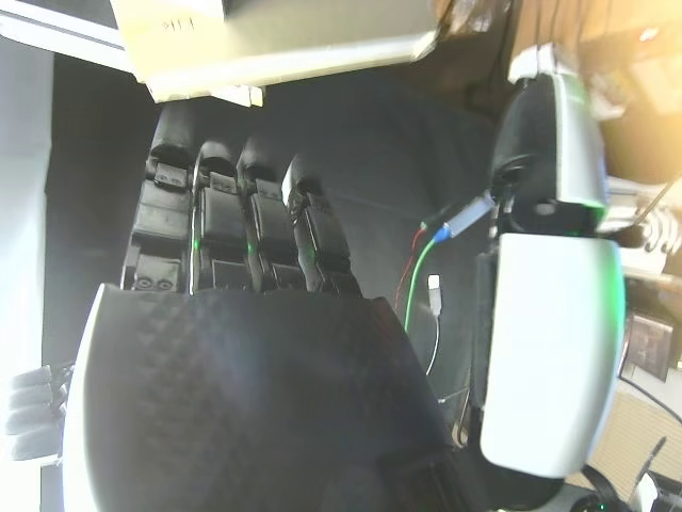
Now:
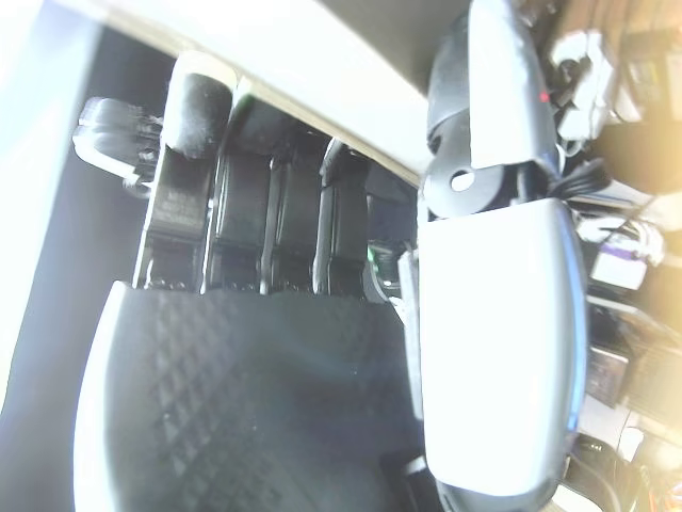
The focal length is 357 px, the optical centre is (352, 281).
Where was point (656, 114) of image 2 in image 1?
[638, 112]
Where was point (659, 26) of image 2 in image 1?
[617, 30]
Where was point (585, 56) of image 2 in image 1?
[542, 70]
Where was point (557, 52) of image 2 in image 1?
[513, 68]
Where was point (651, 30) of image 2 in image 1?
[609, 35]
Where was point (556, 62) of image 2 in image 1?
[514, 78]
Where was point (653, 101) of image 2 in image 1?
[631, 102]
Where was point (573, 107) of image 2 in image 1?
hidden
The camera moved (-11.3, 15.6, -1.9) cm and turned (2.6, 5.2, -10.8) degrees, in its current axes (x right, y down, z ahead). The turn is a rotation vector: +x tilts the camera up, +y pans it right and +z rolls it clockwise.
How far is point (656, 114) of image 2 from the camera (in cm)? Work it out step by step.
Match in image 1: (638, 112)
Lens distortion: too large to triangulate
Estimated depth ~ 67.8 cm
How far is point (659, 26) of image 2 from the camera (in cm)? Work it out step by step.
Match in image 1: (617, 30)
Lens distortion: too large to triangulate
Estimated depth ~ 55.1 cm
